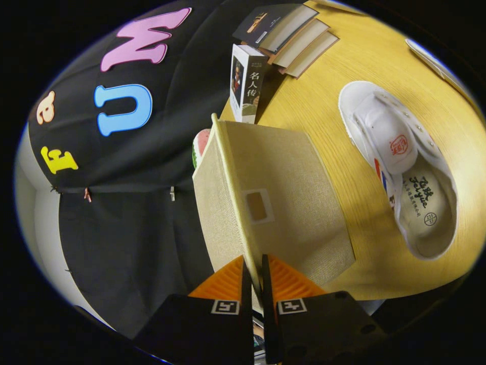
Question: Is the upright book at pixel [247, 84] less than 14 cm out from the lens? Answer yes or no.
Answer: No

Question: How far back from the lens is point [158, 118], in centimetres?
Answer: The camera is 69.0 cm from point [158, 118].

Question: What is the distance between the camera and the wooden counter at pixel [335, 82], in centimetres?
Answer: Around 21.0 cm.

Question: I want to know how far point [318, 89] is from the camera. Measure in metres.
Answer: Point [318, 89] sits about 0.250 m away.

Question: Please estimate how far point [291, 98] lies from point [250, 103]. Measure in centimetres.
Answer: Close to 9.8 cm.

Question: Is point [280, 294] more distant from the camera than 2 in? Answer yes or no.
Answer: Yes

